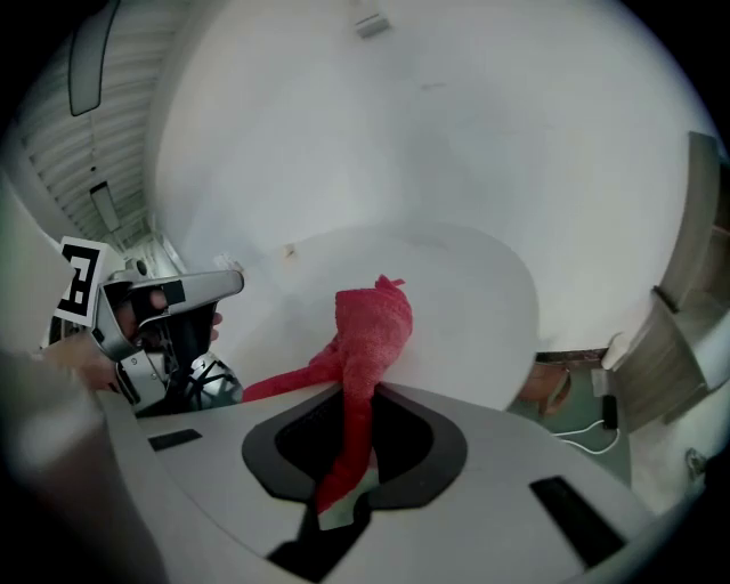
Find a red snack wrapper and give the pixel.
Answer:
I can't find the red snack wrapper in this picture.
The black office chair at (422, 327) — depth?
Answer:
I'd need a view that shows the black office chair, and this one doesn't.
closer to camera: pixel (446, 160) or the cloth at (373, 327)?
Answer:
the cloth at (373, 327)
